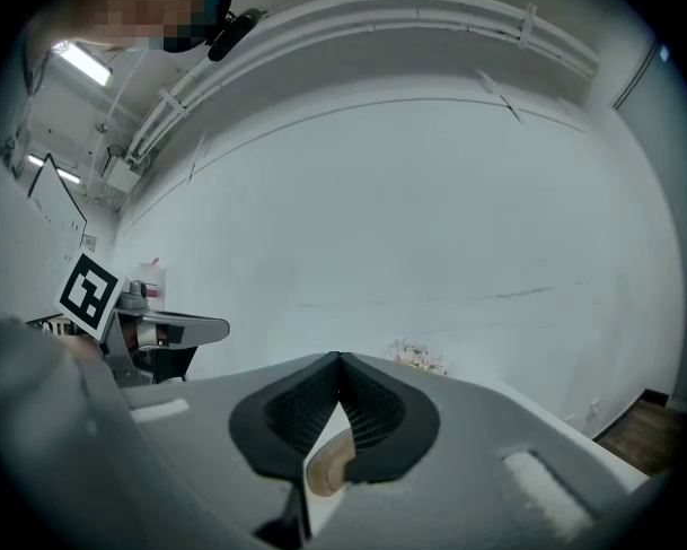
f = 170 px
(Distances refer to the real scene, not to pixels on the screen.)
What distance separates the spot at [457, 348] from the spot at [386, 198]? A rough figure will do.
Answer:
23 inches
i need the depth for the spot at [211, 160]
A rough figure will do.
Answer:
39 inches
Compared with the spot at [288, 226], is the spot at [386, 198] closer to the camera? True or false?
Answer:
true
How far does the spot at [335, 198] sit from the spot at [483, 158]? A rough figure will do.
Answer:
27 inches
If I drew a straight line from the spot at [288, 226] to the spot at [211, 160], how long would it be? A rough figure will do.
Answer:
44 inches
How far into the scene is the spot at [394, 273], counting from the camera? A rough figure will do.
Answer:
22 inches
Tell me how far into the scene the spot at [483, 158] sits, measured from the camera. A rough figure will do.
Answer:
21 inches
